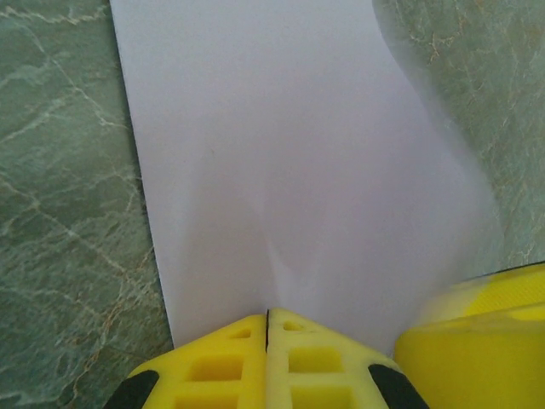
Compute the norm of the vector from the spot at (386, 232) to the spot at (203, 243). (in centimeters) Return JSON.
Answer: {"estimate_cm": 7.5}
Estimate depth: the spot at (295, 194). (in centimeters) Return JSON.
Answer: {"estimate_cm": 10.1}
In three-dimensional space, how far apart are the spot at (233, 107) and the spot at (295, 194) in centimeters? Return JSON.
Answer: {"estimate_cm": 3.1}
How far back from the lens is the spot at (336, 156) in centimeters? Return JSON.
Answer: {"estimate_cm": 11.2}
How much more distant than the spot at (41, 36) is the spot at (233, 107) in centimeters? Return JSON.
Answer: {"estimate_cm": 2.4}
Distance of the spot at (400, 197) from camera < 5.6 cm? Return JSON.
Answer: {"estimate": false}
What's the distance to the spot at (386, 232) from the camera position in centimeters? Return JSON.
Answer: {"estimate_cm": 12.7}
